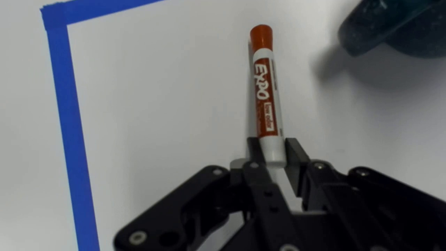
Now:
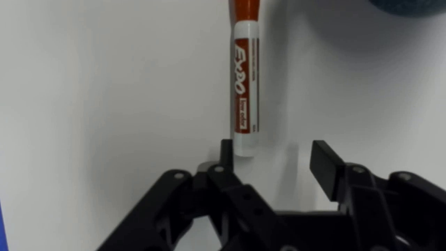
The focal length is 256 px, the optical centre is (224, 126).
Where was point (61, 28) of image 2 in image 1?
[152, 124]
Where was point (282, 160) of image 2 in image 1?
hidden
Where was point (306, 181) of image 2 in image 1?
hidden
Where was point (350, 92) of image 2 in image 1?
[411, 129]
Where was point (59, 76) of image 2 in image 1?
[152, 163]
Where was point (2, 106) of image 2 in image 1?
[108, 195]
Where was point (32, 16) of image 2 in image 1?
[130, 120]
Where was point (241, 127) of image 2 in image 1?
moved
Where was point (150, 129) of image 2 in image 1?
hidden
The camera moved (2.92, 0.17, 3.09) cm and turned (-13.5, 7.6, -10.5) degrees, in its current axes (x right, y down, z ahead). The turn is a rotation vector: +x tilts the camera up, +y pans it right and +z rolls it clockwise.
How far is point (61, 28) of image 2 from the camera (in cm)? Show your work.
Same point in image 1: (152, 124)
Lens distortion: small
Without the rotation = (152, 124) rotated by (13.5, -7.6, 10.5) degrees = (118, 43)
Parallax in x = 118 - 61 = 57 px
Pixels from centre = 118 - 224 = -106 px
Depth = (focal length * move right - pixels from centre * move ahead) / parallax = (256 * 2.92 - (-106) * 3.09) / 57 = (747.52 - (-327.54)) / 57 = 1075.06 / 57 = 18.9 cm
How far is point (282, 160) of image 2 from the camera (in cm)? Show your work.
Same point in image 1: hidden, so can't triangulate
Estimated depth ≈ 20.1 cm
